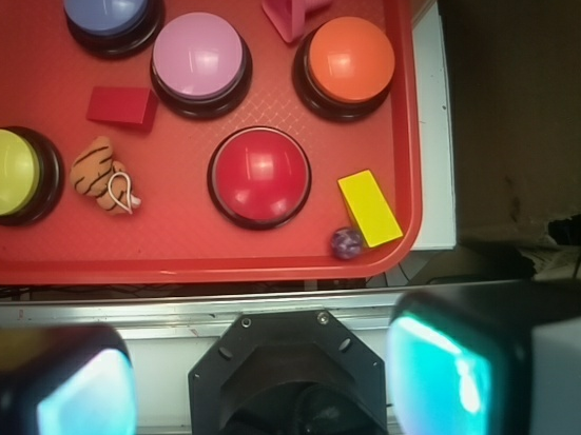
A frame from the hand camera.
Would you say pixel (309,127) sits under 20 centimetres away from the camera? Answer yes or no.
no

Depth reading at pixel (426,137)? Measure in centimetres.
31.9

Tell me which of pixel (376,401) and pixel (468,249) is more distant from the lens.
pixel (468,249)

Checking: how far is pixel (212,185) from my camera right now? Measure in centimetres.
27.7

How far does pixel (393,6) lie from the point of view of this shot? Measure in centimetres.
31.3

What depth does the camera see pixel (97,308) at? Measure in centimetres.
26.7

